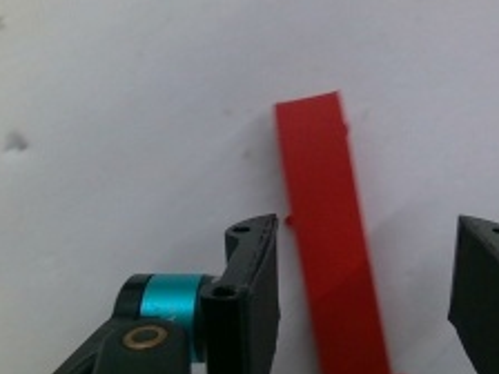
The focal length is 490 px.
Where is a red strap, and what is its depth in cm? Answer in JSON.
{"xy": [312, 128], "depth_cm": 11.2}
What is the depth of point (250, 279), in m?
0.076
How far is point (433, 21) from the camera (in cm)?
13.1
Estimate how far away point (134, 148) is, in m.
0.124
